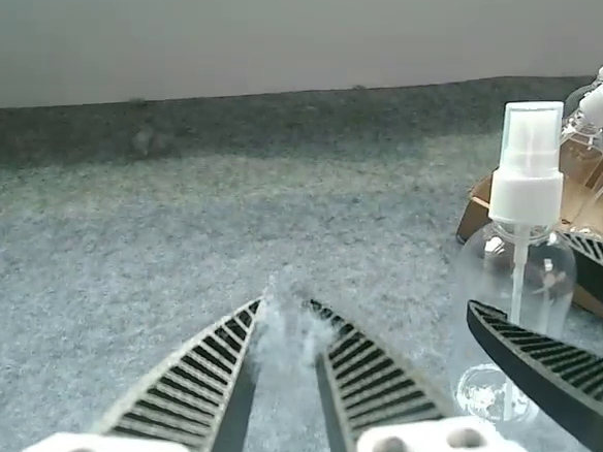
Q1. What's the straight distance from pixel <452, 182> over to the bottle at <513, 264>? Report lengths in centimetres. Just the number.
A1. 26.3

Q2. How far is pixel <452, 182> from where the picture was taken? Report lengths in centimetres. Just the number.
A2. 42.0

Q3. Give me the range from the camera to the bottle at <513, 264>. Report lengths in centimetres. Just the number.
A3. 16.9

